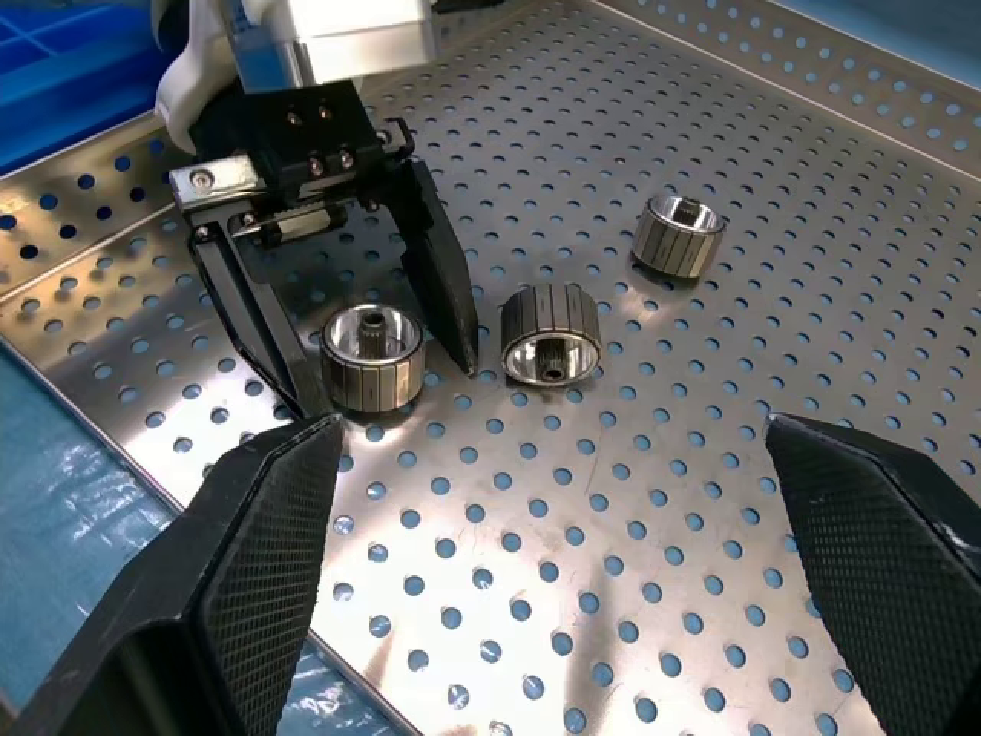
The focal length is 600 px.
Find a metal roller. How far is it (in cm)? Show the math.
Pixel: (549, 322)
Endpoints: (501, 335), (598, 335)
Size in the image = 598 - 501 = 97 px
Real size ≈ 3.3 cm
Depth = focal length × real size / size in the image = 600 × 3.3 / 97 = 20.4 cm
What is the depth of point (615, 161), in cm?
31.0
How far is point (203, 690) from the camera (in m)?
0.059
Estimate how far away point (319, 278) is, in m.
0.245
